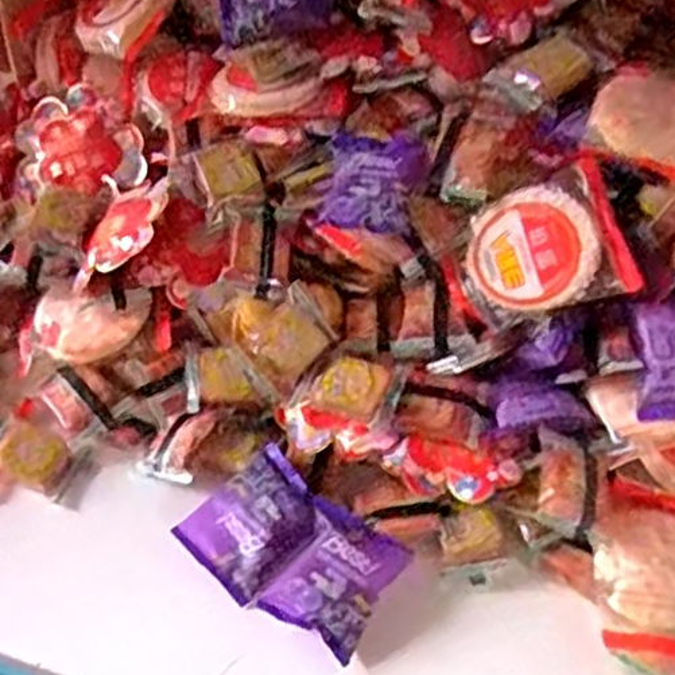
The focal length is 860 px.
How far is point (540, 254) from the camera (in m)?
0.537
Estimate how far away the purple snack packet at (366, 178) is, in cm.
56.6
